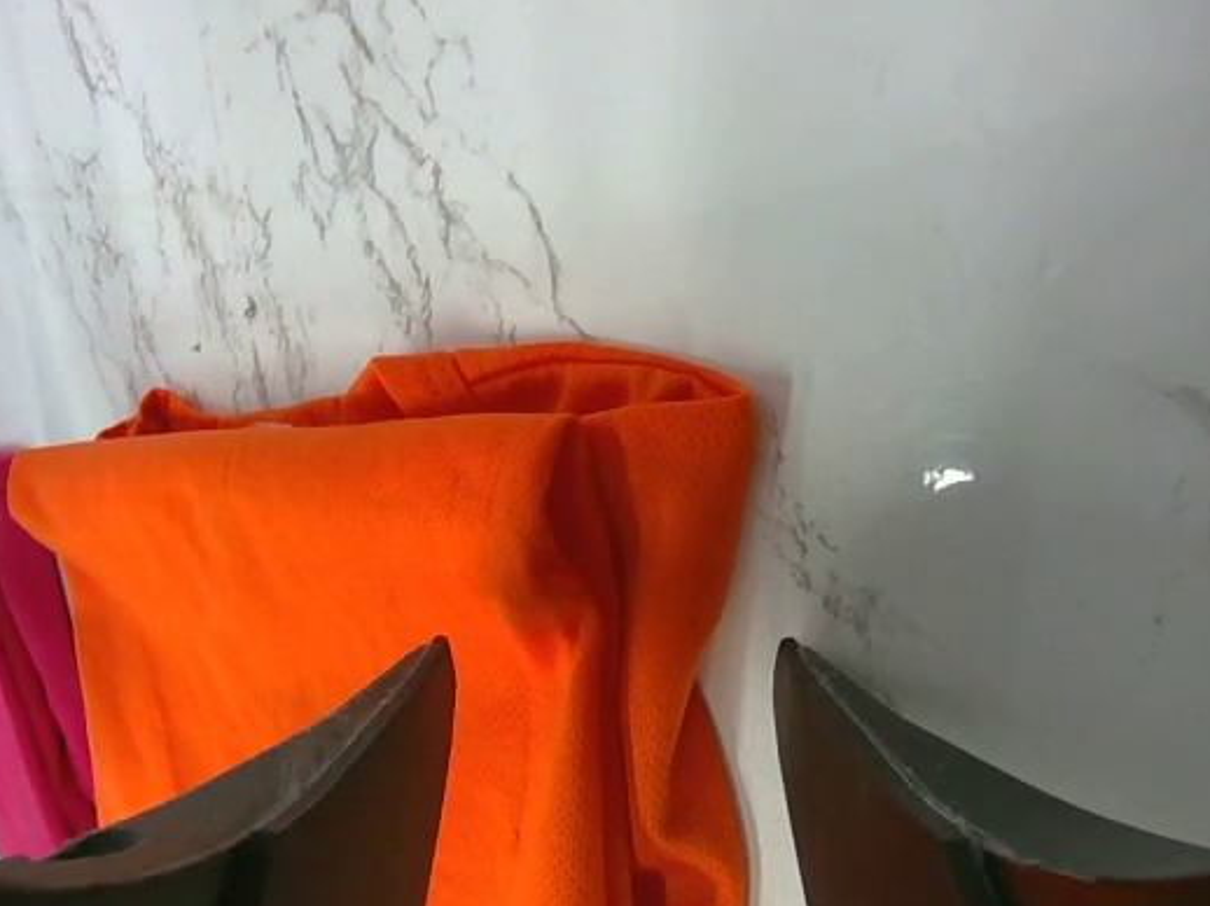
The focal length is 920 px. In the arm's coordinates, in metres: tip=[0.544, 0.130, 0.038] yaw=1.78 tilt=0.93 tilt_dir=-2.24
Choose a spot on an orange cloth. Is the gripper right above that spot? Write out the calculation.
Orange cloth: pixel (531, 503)
Going straight down, the gripper lands at: (637, 658)
Gap right in the image ~ -0.014 m
Gap up in the image ~ 0.026 m
Image right, in the arm's axes = (cos(yaw), sin(yaw)) = (cos(1.78), sin(1.78)) = (-0.208, 0.978)
Image up, in the arm's axes = (-sin(yaw), cos(yaw)) = (-0.978, -0.208)
Move = gap right * image right + gap up * image up = -0.014 * (-0.208, 0.978) + 0.026 * (-0.978, -0.208) = (-0.023, -0.019) m
New position = tip + move = (0.544, 0.130) + (-0.023, -0.019) = (0.521, 0.111) m
Distance to move = sqrt((-0.023)**2 + (-0.019)**2) = 0.030 m
Lined up (within 0.02 m)? 0.030 >= 0.02, so no
